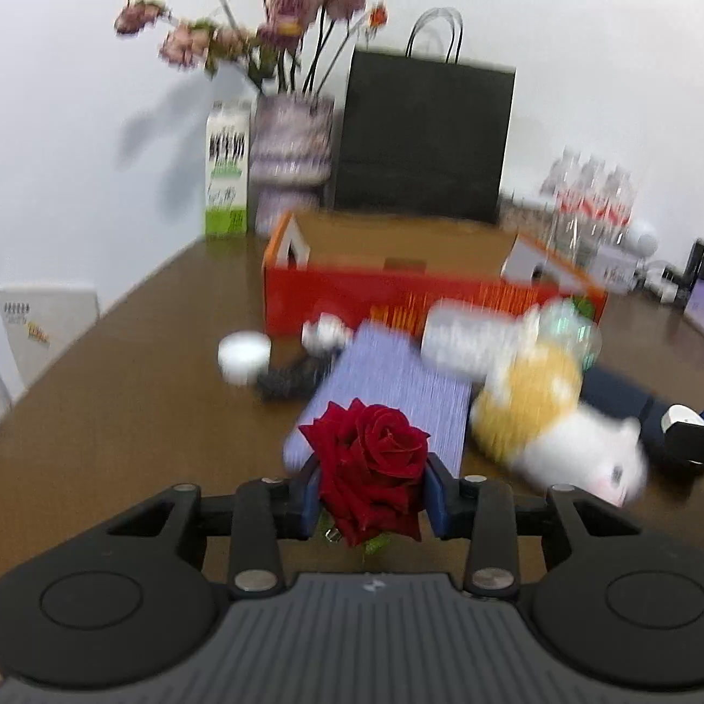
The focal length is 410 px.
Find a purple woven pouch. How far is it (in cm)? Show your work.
Position in the image: (379, 367)
Edges: (332, 372), (466, 416)
Apparent size = sqrt((466 - 332)**2 + (416 - 372)**2) = 141 px
True size ~ 9.1 cm
Depth = focal length * true size / apparent size = 410 * 9.1 / 141 = 26.5 cm
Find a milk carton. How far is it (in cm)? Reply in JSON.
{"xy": [226, 150], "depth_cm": 55.9}
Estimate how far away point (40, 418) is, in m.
0.219
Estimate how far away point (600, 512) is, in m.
0.080
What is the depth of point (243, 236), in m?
0.631
